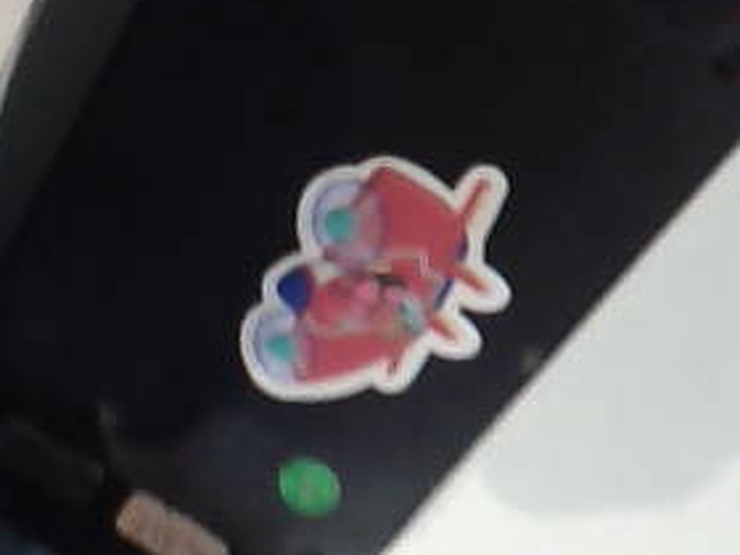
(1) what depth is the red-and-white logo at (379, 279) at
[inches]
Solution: 7.1 in
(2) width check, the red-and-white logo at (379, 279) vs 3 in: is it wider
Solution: No
